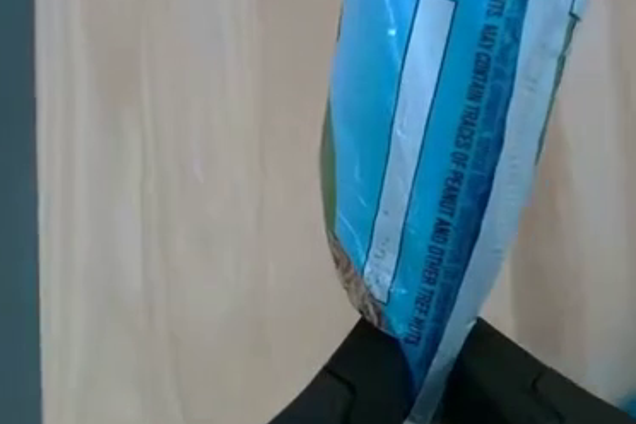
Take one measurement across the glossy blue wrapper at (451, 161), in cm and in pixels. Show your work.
True size ~ 3.0 cm
Opposite edges: (327, 132), (532, 180)
Size in pixels = sqrt((532 - 327)**2 + (180 - 132)**2) = 211 px
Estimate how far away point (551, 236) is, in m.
0.215
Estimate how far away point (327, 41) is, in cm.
22.2
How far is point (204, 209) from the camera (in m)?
0.213
